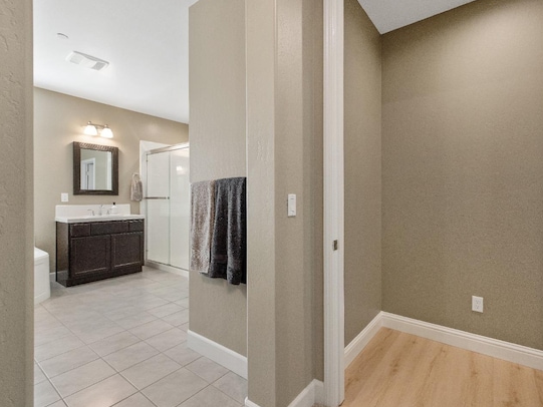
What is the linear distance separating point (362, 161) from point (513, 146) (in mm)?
986

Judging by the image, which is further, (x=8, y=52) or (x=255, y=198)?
(x=255, y=198)

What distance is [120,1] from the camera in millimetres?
2194

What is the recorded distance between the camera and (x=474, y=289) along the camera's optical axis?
1.95 metres

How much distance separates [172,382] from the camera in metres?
1.75

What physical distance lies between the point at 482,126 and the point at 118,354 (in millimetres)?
3093

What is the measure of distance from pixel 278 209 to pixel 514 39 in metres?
2.04

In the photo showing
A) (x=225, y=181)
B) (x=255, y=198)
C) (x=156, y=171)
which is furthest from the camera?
(x=156, y=171)

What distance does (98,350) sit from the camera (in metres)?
2.15

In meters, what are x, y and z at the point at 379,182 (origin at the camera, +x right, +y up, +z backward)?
(0.95, 0.18, -2.37)

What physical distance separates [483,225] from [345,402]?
1.51 m

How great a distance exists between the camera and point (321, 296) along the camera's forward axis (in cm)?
153

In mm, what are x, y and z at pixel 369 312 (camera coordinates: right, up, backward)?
(795, -875, -2187)

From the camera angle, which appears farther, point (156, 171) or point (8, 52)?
point (156, 171)

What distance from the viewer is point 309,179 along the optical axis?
1497 millimetres

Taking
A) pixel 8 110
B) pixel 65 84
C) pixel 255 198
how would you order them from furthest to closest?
pixel 65 84 → pixel 255 198 → pixel 8 110

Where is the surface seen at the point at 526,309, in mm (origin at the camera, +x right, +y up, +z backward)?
(1697, -704, -1746)

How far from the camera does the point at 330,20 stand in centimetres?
150

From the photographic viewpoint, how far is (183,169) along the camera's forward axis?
4.30m

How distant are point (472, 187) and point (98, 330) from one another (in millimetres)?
3231

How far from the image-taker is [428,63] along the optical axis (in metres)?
2.14

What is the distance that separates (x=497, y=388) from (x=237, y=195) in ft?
6.28

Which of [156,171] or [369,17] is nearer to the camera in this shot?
[369,17]
